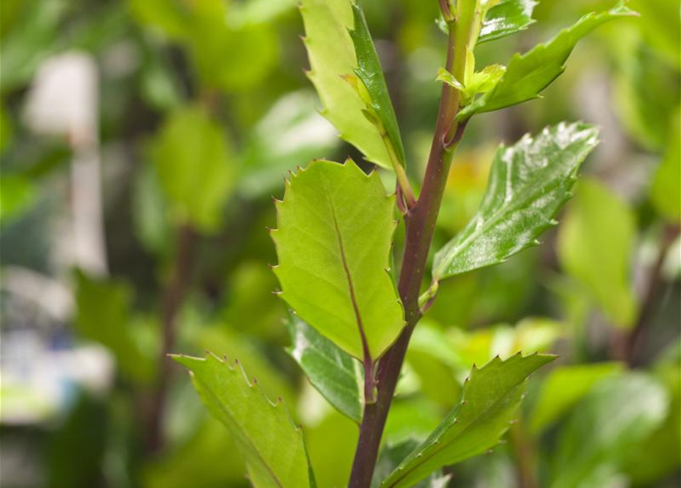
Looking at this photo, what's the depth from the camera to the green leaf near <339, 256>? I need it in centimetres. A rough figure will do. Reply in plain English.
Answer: The distance from the camera to the green leaf near <339, 256> is 33 centimetres.
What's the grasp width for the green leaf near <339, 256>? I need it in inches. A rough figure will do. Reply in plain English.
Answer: The green leaf near <339, 256> is roughly 1 inch across.
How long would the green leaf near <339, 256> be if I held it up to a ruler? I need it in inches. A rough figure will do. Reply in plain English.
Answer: Along its longest axis, the green leaf near <339, 256> measures 2 inches.
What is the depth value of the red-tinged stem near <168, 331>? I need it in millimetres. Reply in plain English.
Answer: From where the picture was taken, the red-tinged stem near <168, 331> is about 529 millimetres away.
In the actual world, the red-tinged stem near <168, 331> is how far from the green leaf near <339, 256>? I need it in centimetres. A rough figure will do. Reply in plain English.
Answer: Measured in 3D, the distance from the red-tinged stem near <168, 331> to the green leaf near <339, 256> is 21 centimetres.
